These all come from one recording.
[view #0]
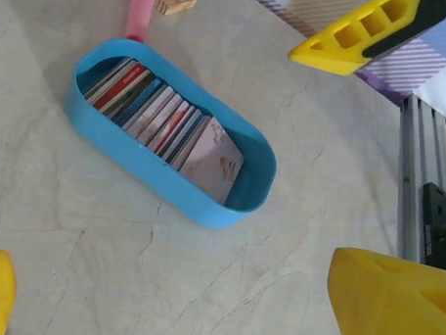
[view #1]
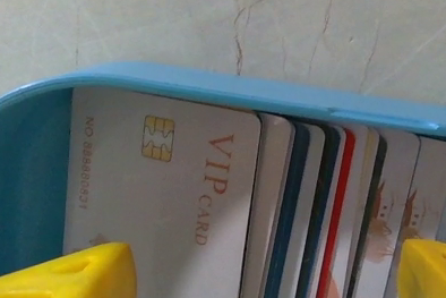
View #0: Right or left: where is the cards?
left

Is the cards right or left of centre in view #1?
right

